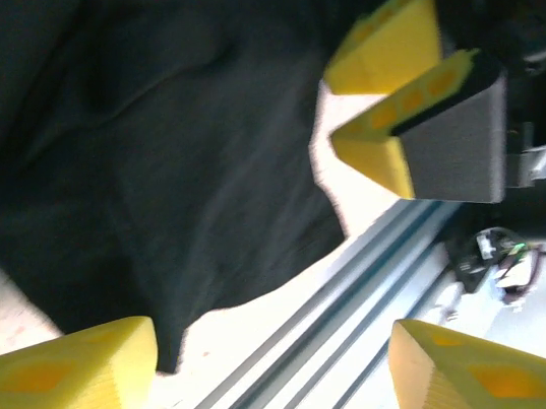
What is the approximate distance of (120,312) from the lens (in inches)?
5.92

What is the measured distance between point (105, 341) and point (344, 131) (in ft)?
0.388

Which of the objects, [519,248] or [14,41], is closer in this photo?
[14,41]

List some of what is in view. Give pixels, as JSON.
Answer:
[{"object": "shirt", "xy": [144, 134]}]

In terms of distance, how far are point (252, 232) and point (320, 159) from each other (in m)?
0.086

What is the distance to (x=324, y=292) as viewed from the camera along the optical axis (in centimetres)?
26.5

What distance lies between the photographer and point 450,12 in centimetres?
17.6

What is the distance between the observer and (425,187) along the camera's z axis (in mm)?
154

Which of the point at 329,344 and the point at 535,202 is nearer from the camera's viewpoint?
the point at 329,344

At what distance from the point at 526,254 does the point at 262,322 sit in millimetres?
342

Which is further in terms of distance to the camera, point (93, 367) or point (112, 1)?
point (112, 1)

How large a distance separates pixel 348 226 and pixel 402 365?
19.6 centimetres

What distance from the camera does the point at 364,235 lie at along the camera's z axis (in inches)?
11.49

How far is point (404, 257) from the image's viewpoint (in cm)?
32.2

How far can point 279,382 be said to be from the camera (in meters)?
0.237

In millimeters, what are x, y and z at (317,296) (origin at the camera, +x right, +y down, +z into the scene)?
(29, 60, 261)

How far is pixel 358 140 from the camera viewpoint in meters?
0.152

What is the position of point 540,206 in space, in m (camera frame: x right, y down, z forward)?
(0.236, 0.002, 0.349)
